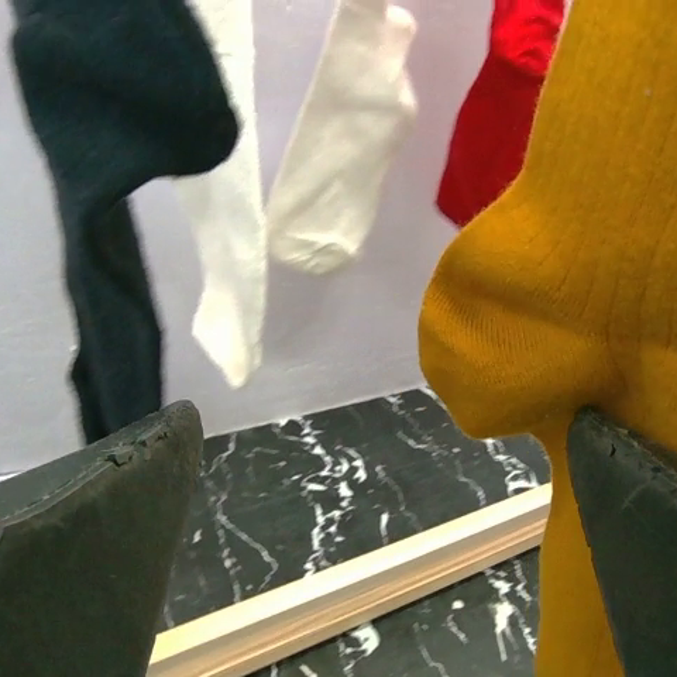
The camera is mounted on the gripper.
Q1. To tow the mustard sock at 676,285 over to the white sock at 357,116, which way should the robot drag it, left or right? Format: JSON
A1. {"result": "left"}

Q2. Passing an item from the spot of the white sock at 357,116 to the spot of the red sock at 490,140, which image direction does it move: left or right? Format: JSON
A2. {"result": "right"}

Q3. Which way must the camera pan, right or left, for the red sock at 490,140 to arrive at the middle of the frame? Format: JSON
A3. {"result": "right"}

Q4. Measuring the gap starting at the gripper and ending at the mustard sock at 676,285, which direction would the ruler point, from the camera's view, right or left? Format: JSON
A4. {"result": "right"}

